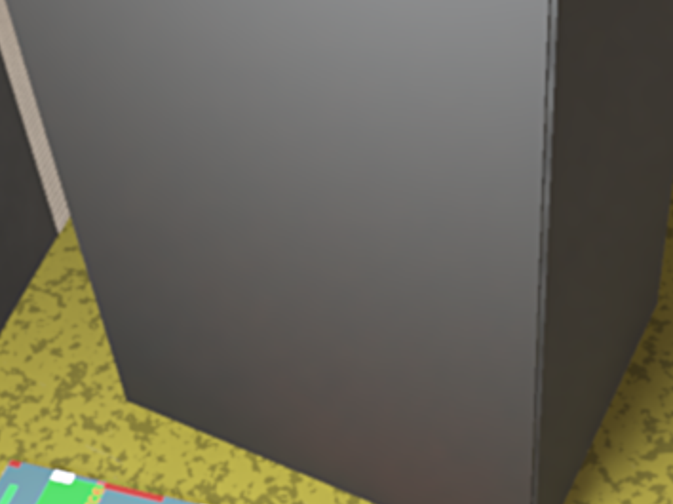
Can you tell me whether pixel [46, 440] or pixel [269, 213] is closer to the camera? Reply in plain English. I'd say pixel [269, 213].
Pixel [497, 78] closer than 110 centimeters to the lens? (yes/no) yes
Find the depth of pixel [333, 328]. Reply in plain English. It's 90.4 centimeters away.
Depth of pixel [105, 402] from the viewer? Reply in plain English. The depth is 113.8 centimeters.
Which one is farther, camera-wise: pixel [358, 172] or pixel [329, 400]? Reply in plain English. Probably pixel [329, 400].
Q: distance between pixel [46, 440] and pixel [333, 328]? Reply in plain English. About 34.6 centimeters, straight-line.
